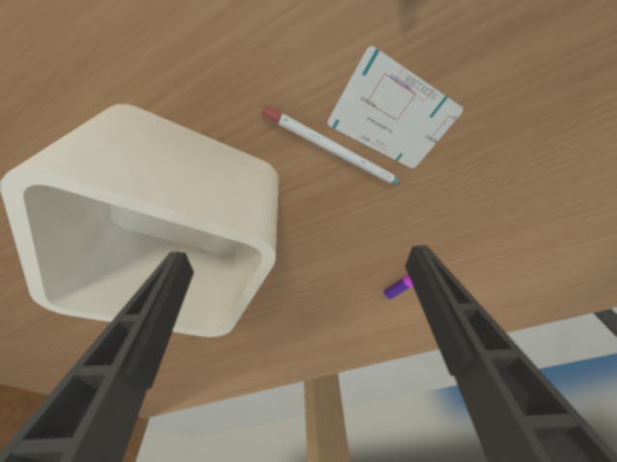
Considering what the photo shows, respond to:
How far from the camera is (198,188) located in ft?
0.49

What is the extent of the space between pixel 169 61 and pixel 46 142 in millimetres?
115

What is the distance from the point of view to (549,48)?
168 millimetres

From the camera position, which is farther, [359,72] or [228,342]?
[228,342]

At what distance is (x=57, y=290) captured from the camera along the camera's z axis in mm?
178

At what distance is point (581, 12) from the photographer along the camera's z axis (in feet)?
0.51

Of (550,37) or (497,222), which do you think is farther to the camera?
(497,222)

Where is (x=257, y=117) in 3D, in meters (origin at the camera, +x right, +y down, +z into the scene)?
(-0.036, -0.081, 0.186)

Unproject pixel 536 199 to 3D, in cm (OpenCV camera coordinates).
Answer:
(22.2, -3.0, 25.3)

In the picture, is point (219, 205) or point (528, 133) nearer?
point (219, 205)

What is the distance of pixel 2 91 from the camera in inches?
6.50

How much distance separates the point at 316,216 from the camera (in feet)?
0.82

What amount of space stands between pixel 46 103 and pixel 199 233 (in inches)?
5.32

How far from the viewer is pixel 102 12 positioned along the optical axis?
143 mm

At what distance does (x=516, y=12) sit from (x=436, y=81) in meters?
0.05

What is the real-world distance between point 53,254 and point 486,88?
30.4cm

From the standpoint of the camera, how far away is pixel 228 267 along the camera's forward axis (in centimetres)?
26.2

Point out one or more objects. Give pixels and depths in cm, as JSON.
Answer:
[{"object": "battery", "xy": [398, 287], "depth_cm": 32.0}, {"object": "bin", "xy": [126, 245], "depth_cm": 23.1}, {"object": "card", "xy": [392, 110], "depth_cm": 18.7}, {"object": "pen", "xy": [327, 143], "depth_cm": 19.4}]
